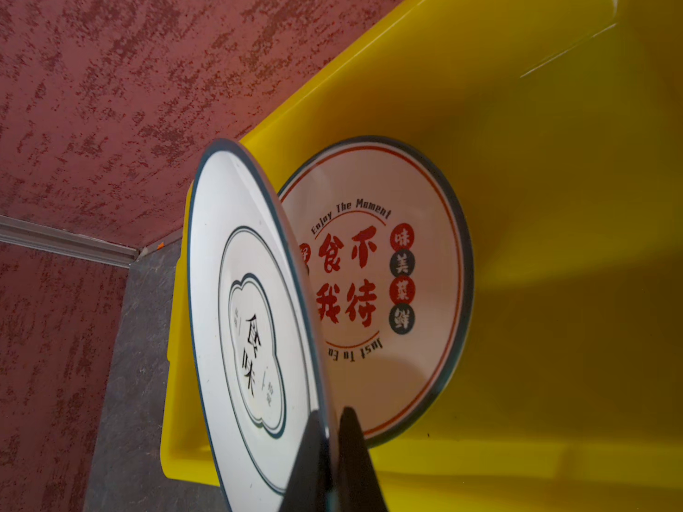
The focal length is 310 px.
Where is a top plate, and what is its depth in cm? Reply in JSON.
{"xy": [369, 201], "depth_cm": 23.3}
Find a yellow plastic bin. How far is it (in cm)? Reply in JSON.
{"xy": [585, 103], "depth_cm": 19.2}
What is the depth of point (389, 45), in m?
0.196
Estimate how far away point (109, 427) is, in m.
0.546
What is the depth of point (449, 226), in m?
0.170
